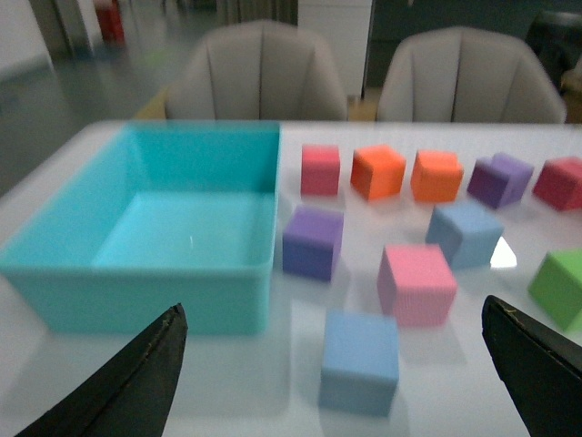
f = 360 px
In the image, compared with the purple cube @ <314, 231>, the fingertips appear lower.
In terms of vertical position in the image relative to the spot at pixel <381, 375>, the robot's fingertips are further up.
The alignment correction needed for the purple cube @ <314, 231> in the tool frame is 1.7cm right and 13.9cm down.
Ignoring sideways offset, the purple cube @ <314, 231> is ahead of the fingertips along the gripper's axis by 26.7cm.
